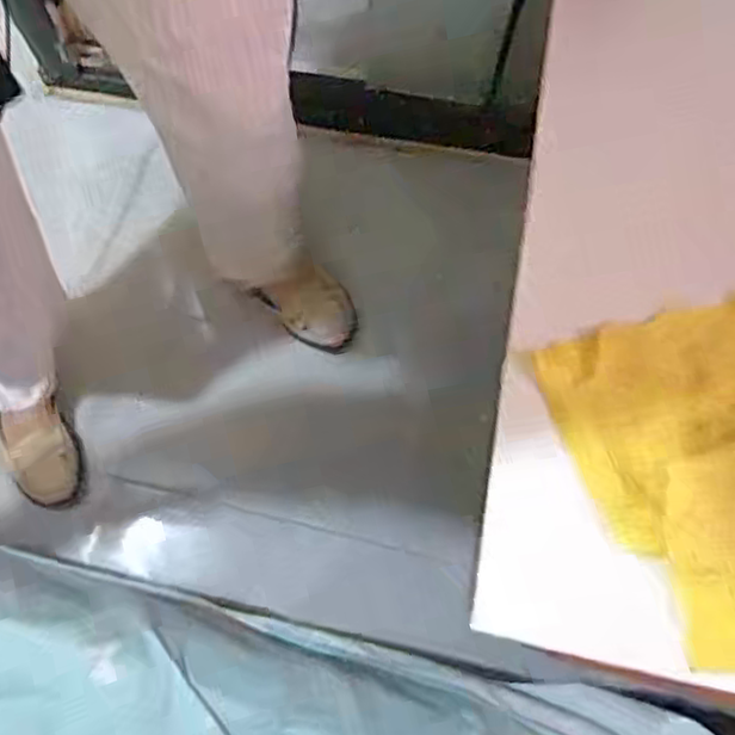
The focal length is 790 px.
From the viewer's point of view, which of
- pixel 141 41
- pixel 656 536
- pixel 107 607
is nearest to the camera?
pixel 656 536

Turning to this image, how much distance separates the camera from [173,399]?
1.121 meters

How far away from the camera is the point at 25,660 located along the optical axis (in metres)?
0.625

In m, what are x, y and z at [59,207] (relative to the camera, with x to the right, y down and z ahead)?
(-0.450, -0.234, 1.093)

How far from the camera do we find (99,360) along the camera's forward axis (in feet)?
3.591

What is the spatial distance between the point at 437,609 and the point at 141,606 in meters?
0.466

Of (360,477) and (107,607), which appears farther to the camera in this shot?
(360,477)

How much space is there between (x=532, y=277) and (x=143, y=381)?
0.701 meters

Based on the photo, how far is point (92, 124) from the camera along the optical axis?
3.619 feet

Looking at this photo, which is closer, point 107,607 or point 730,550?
point 730,550

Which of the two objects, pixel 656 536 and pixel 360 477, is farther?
pixel 360 477

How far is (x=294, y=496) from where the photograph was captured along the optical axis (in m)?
1.111

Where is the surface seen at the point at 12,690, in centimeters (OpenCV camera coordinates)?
(-28.1, 25.2, 61.3)

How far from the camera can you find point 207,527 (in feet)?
3.541

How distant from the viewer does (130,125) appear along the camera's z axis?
1127 millimetres

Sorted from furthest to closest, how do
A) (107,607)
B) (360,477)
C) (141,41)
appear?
(360,477) > (107,607) > (141,41)

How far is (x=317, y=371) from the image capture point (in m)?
1.159

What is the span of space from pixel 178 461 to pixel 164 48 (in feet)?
2.166

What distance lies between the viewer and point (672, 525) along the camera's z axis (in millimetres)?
503

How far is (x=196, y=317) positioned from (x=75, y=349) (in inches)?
7.07

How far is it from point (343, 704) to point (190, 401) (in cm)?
56.9

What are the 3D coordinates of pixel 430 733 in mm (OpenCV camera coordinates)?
(45, 284, 655)

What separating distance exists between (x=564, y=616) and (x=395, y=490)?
589 mm
